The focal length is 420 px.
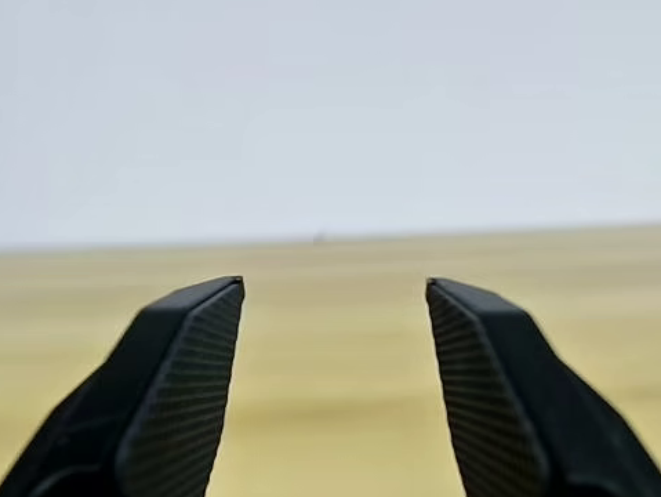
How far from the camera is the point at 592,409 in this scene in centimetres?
5.9

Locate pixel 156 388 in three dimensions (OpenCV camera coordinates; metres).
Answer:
(-0.025, 0.020, 0.059)

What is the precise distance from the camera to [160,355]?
63 mm

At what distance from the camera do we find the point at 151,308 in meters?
0.074

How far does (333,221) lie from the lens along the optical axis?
28.72 inches

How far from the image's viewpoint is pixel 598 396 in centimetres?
6.1

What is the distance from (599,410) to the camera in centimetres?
5.9

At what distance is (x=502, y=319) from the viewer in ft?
0.235

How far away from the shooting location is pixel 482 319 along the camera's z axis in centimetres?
7.2

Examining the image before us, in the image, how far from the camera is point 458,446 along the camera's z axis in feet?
0.262

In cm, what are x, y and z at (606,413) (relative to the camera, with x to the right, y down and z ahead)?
(3.8, 2.3, 5.9)
